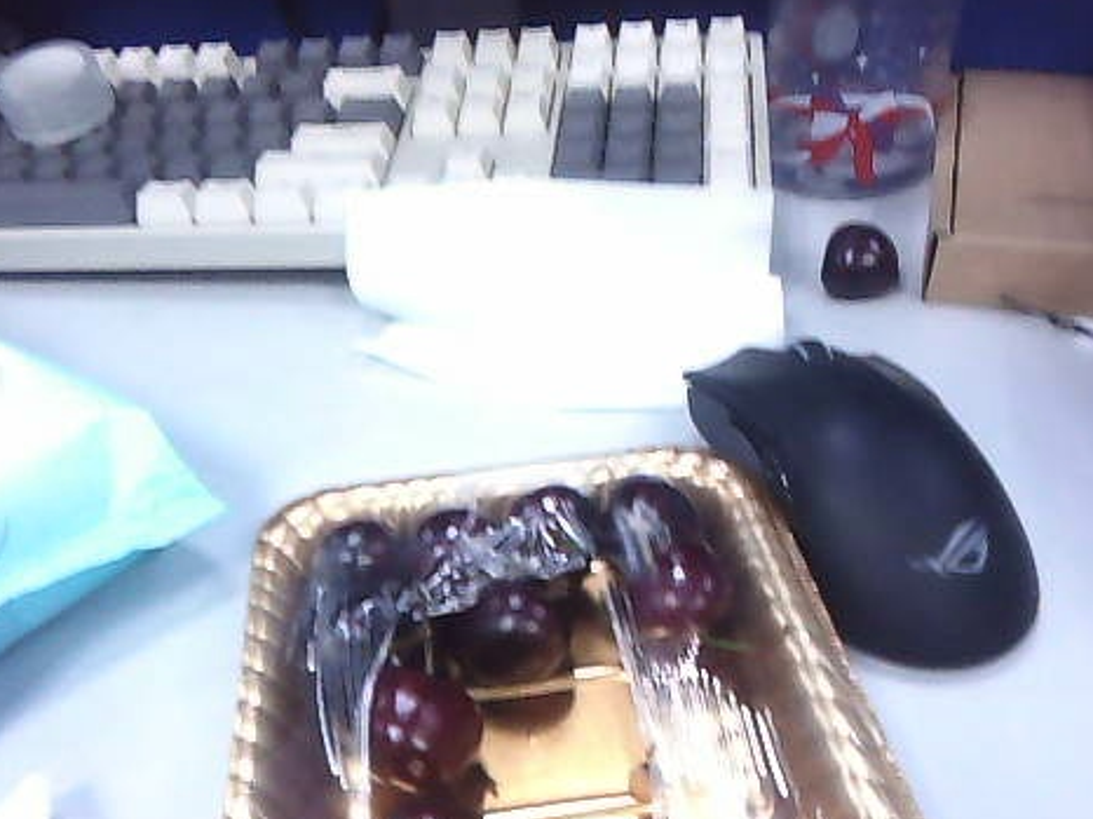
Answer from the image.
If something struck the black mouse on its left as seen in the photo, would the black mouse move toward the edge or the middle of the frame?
The edge
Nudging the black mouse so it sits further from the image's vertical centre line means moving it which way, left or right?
Right
